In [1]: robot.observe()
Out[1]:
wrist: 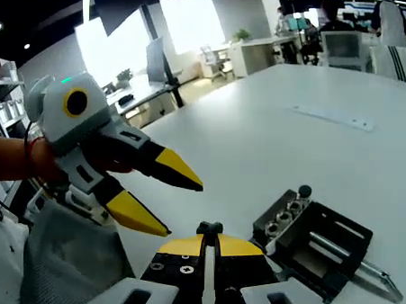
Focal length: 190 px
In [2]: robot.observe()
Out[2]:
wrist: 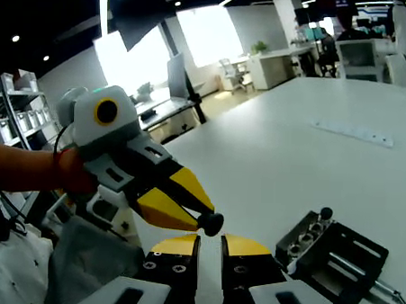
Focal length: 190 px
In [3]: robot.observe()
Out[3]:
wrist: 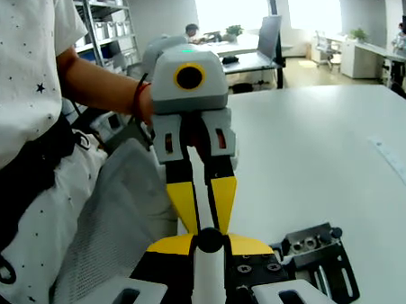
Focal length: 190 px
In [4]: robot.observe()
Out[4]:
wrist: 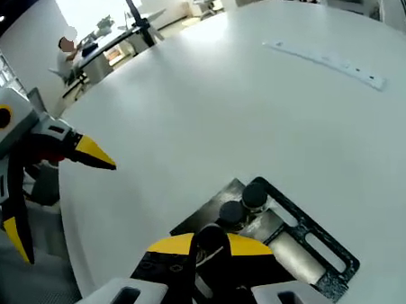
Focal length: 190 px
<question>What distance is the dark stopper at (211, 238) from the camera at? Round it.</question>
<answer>12 cm</answer>
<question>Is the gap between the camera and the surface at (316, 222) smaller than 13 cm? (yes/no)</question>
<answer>no</answer>
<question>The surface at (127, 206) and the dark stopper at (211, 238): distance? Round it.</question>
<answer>16 cm</answer>
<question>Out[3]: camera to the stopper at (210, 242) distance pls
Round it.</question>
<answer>12 cm</answer>
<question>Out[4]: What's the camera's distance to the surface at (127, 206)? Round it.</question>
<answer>24 cm</answer>
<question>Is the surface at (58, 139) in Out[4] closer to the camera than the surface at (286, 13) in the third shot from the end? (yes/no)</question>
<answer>yes</answer>
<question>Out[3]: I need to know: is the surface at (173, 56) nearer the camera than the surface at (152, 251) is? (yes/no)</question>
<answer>no</answer>
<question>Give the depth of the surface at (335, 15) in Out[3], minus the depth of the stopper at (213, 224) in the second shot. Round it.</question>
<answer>283 cm</answer>
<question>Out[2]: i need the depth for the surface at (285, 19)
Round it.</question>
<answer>418 cm</answer>
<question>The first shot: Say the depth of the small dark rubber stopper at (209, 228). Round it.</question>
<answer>12 cm</answer>
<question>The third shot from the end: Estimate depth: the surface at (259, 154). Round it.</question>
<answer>52 cm</answer>
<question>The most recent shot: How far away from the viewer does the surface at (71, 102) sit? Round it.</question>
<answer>280 cm</answer>
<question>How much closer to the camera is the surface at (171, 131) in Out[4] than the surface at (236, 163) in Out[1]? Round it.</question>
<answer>12 cm</answer>
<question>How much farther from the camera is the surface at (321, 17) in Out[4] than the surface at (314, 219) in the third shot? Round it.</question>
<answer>16 cm</answer>
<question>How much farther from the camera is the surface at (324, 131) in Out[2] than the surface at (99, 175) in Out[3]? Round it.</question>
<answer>18 cm</answer>
